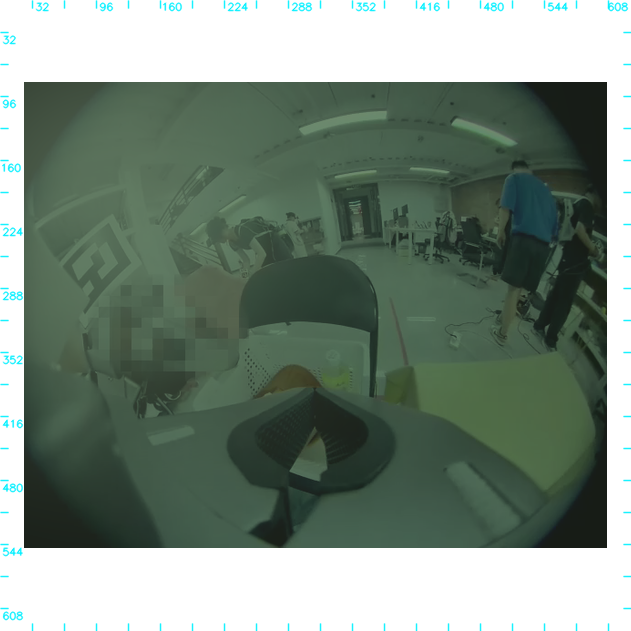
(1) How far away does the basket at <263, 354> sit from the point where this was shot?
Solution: 42.4 cm.
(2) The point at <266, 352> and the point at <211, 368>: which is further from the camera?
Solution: The point at <266, 352>.
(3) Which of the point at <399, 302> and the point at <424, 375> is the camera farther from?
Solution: The point at <399, 302>.
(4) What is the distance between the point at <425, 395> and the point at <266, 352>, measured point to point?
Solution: 50.1 cm.
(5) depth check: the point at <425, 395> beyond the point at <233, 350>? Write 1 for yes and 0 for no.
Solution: 1
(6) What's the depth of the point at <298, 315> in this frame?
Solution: 39.1 cm.
